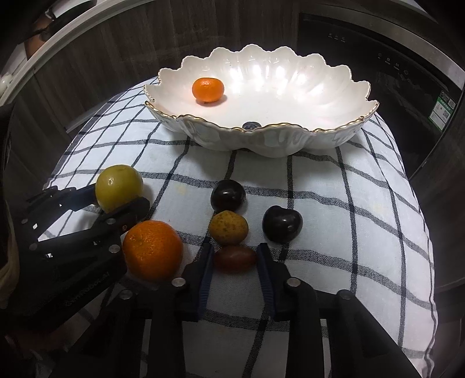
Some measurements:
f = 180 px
Prompt: If the arm drove the camera straight at either of the small mandarin at x=207, y=89 or the dark fruit at x=281, y=225 at the same speed, which would leave less time to stop before impact?
A. the dark fruit B. the small mandarin
Response: A.

Prompt: Suppose we store range-from-camera for the dark fruit at x=281, y=225 and the small mandarin at x=207, y=89. Which gets the maximum of the two ranges, the dark fruit at x=281, y=225 or the small mandarin at x=207, y=89?
A. the small mandarin B. the dark fruit
Response: A.

Prompt: If I put my fingers on the left side of the small mandarin at x=207, y=89, from the camera's view, are they between the small mandarin at x=207, y=89 and the dark fruit at x=281, y=225?
A. yes B. no
Response: B.

Prompt: If the photo were cut vertically halfway between the small mandarin at x=207, y=89 and the dark fruit at x=281, y=225, would the dark fruit at x=281, y=225 be on the left or right piece?
A. left B. right
Response: B.

